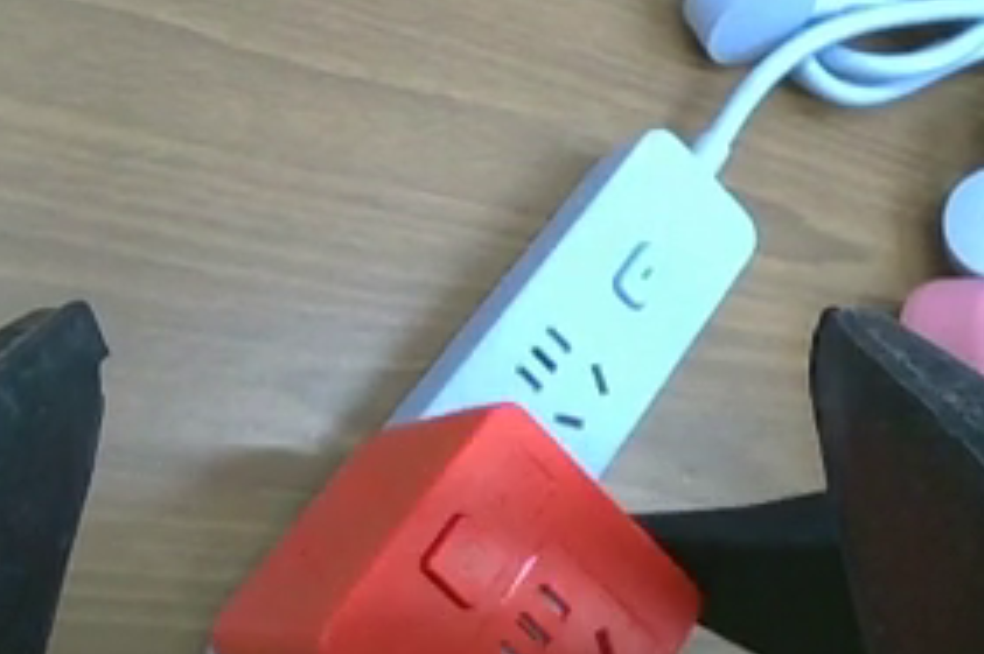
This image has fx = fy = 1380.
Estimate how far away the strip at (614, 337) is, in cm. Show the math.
Real size ≈ 4.7 cm
Endpoints: (520, 262), (667, 380)
Size in pixels = √((667 - 520)² + (380 - 262)²) = 189 px
Distance = focal length × real size / size in pixels = 1380 × 4.7 / 189 = 34.3 cm
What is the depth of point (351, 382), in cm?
33.0
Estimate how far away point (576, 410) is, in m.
0.326
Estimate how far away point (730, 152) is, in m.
0.404
